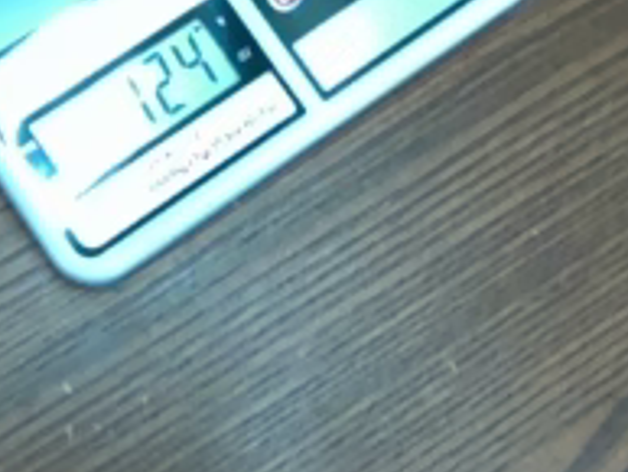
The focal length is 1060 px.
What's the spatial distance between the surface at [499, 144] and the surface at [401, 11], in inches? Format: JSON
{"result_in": 1.8}
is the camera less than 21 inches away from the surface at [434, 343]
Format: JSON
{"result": true}
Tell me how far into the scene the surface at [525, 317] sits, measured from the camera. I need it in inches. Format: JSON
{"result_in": 11.3}
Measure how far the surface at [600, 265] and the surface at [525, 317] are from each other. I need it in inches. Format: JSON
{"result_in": 1.0}
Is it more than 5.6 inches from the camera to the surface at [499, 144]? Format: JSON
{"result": true}
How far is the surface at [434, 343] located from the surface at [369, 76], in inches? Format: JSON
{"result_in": 2.8}
